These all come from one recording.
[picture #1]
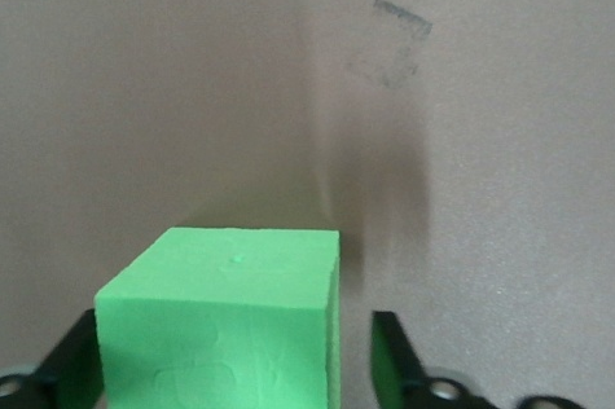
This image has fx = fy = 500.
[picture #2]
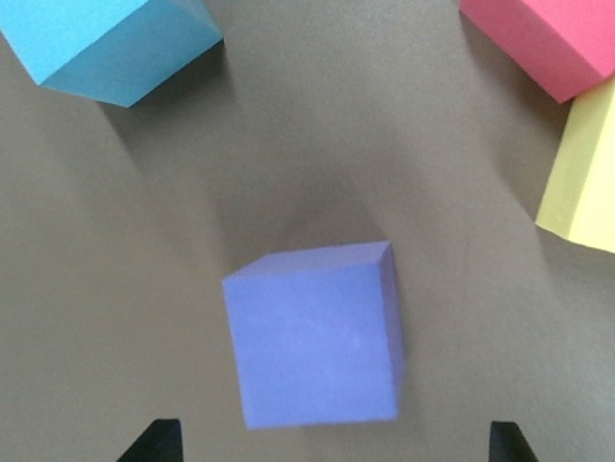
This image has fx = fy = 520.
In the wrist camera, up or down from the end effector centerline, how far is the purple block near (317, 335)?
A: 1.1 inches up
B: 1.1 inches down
A
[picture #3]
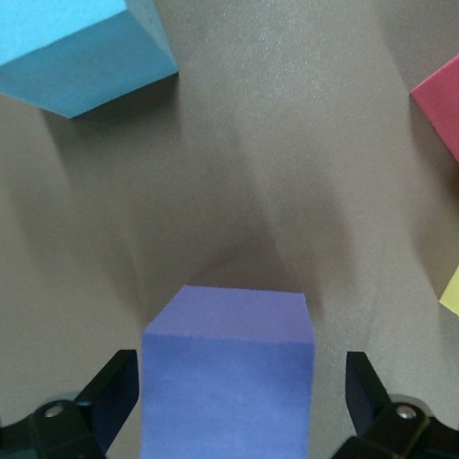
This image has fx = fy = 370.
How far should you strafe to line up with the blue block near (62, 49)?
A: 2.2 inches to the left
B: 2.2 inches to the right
A
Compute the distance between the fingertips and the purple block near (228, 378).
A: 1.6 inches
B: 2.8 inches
A
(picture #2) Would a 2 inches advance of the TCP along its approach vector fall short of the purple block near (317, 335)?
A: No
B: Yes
A
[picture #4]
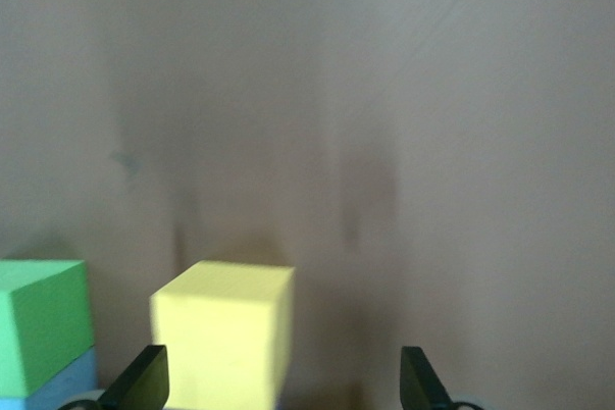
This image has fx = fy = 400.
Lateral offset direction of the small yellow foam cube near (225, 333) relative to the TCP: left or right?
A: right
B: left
B
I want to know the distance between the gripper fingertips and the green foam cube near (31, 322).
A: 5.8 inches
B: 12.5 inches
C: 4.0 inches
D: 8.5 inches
A
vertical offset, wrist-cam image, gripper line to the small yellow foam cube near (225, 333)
0.2 inches up
